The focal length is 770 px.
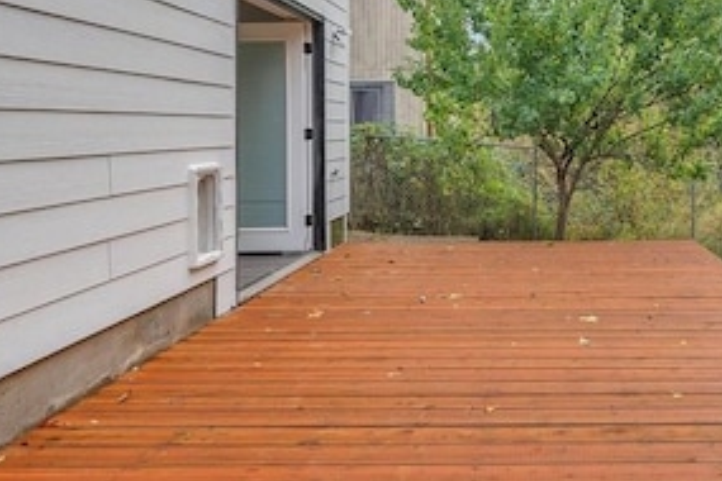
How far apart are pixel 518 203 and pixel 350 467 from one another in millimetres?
6066

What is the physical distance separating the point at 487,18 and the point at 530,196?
8.17ft

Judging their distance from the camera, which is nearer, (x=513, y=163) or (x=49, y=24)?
(x=49, y=24)

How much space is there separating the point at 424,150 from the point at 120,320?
5447 mm

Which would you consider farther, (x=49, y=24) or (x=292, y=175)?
(x=292, y=175)

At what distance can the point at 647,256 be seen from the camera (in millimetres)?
5681

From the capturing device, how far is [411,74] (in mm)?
7231

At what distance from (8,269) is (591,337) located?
2351 millimetres

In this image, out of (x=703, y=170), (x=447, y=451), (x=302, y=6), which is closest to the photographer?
(x=447, y=451)

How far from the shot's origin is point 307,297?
189 inches

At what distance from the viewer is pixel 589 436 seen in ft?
8.07

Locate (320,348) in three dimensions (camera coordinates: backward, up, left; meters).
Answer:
(-3.68, -0.47, 0.15)

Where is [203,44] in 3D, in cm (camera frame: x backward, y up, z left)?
(-409, 101, 76)

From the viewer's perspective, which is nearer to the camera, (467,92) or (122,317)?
(122,317)

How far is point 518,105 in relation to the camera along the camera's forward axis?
6363 millimetres

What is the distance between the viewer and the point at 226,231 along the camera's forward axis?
442cm

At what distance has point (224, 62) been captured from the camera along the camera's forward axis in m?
4.35

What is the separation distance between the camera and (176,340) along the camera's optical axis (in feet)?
12.8

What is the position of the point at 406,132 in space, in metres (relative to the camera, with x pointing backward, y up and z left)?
(-8.95, 1.25, -0.55)

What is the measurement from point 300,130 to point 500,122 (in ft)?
5.63

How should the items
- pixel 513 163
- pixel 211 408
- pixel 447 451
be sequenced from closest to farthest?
pixel 447 451
pixel 211 408
pixel 513 163

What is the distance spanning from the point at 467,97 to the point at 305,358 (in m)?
3.67

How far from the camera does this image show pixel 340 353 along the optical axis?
3.58 metres
